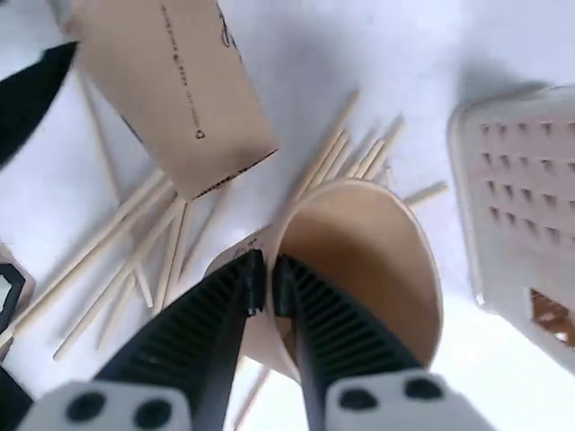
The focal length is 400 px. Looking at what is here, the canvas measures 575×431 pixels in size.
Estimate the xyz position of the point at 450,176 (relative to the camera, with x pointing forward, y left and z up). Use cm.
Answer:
(24.9, -9.4, 2.4)

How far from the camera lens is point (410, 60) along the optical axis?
23.1 centimetres

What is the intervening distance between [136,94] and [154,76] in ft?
0.039

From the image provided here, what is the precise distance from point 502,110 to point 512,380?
0.640 ft

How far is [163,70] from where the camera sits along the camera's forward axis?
16.5 cm

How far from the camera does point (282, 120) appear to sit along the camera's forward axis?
23.4 centimetres

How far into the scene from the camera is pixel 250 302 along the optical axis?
12.1 cm

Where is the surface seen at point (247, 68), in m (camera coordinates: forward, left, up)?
(0.226, 0.028, 0.082)

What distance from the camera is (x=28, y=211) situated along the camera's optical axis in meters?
0.237

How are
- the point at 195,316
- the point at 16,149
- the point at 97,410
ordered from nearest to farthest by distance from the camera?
the point at 97,410 < the point at 195,316 < the point at 16,149

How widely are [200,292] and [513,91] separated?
22.2 cm

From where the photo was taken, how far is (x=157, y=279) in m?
0.250

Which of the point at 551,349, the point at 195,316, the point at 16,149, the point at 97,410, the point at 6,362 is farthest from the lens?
the point at 6,362

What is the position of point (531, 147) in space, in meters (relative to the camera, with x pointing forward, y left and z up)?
(0.179, -0.103, 0.030)

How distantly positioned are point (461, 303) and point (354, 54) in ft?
0.567

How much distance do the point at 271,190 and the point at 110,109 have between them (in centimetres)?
10.0

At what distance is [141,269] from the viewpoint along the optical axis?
0.248 m

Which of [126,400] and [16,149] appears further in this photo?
[16,149]

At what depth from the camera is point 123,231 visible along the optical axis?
0.241 meters

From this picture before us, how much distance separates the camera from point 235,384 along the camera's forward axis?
0.271m

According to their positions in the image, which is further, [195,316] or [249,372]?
[249,372]

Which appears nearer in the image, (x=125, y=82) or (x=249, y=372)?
(x=125, y=82)
